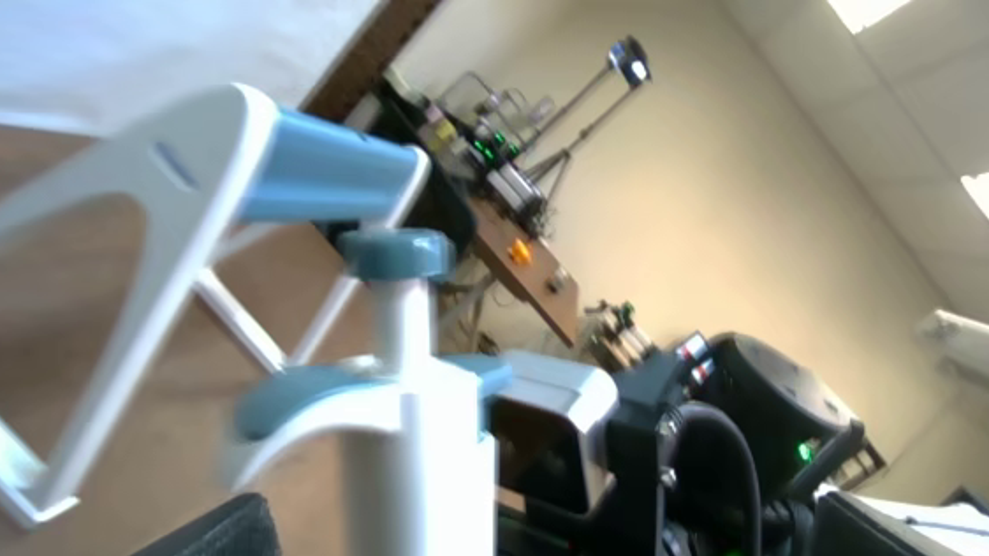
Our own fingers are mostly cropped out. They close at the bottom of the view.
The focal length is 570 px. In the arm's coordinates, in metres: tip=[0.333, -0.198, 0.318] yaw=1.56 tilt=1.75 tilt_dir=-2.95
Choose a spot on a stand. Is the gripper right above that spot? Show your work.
Stand: at (190, 210)
Where the gripper would land: below the picture
Offset right in the picture ≈ -0.160 m
Offset up in the picture ≈ 0.197 m
Picture right, in the arm's axes = (cos(yaw), sin(yaw)) = (cos(1.56), sin(1.56)) = (0.011, 1.000)
Picture up, in the arm's axes = (-sin(yaw), cos(yaw)) = (-1.000, 0.011)
Move = offset right * picture right + offset up * picture up = -0.160 * (0.011, 1.000) + 0.197 * (-1.000, 0.011) = (-0.199, -0.158) m
Goal = tip + move = (0.333, -0.198) + (-0.199, -0.158) = (0.134, -0.356) m
Length of the move = sqrt((-0.199)^2 + (-0.158)^2) = 0.254 m
Lined up (within 0.02 m)? 0.254 >= 0.02, so no
